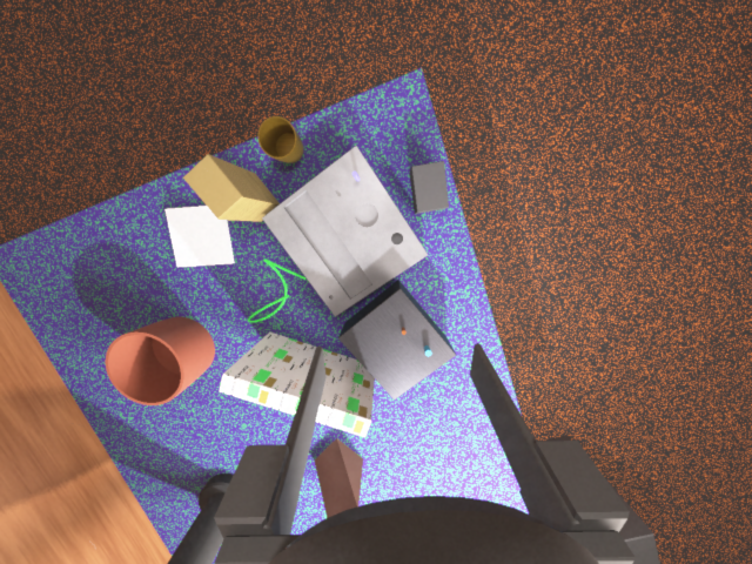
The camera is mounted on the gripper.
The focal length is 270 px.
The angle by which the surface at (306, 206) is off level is 1°.
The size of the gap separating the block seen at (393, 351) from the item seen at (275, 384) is 0.010 meters.
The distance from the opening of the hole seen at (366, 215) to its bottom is 0.004 meters.
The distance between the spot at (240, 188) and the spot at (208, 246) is 0.146 meters.
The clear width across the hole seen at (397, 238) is 0.015 meters.
